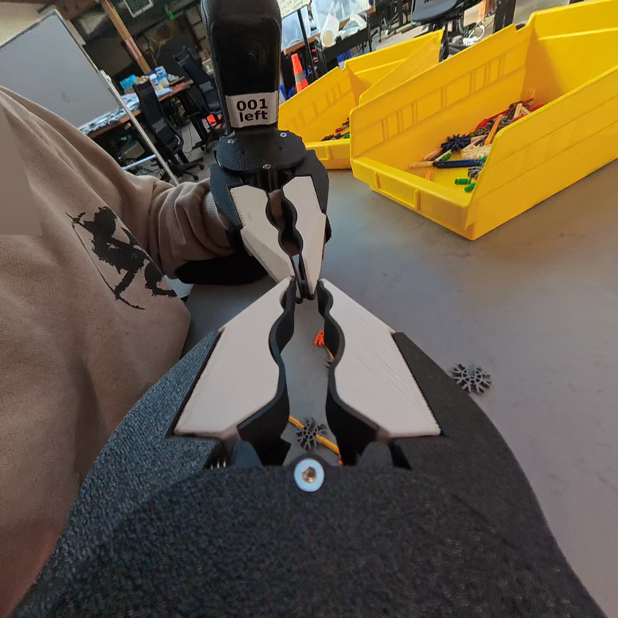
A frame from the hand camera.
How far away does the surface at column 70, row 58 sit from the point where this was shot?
Roughly 203.3 centimetres
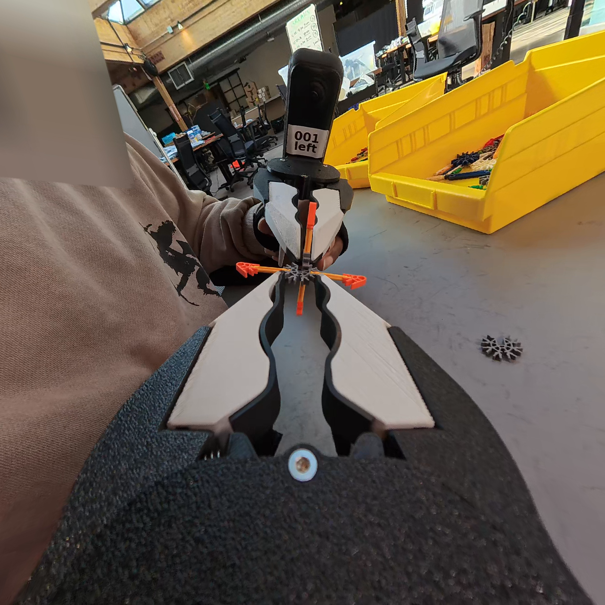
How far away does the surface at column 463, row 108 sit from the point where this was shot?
Roughly 38.3 centimetres
